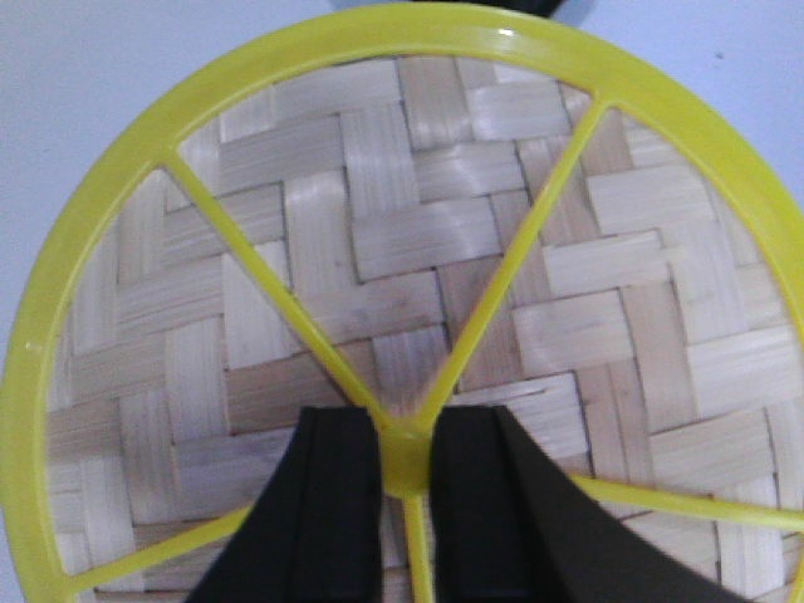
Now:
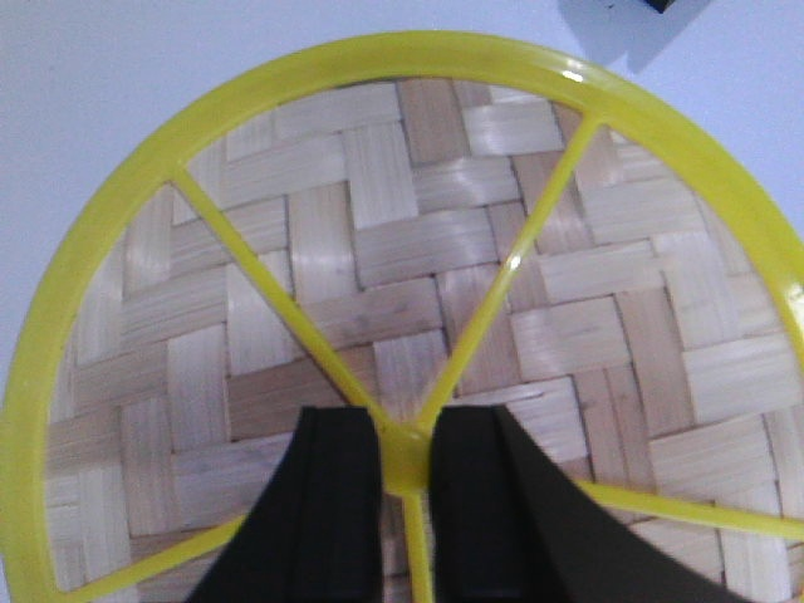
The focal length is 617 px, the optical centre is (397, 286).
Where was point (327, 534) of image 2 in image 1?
on the gripper
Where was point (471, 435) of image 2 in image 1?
on the gripper
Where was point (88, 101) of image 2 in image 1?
[67, 173]
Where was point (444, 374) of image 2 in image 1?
moved
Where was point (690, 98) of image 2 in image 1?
hidden
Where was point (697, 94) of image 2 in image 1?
hidden
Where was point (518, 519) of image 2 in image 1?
on the gripper
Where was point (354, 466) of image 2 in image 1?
on the gripper
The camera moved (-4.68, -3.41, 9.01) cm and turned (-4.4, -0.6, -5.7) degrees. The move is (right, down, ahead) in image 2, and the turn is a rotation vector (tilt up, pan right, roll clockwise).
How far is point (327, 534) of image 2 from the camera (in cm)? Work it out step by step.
In image 1: it moves with the camera, so can't triangulate
Estimated depth ≈ 8.1 cm
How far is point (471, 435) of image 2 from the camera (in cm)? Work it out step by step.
In image 1: it moves with the camera, so can't triangulate
Estimated depth ≈ 10.5 cm
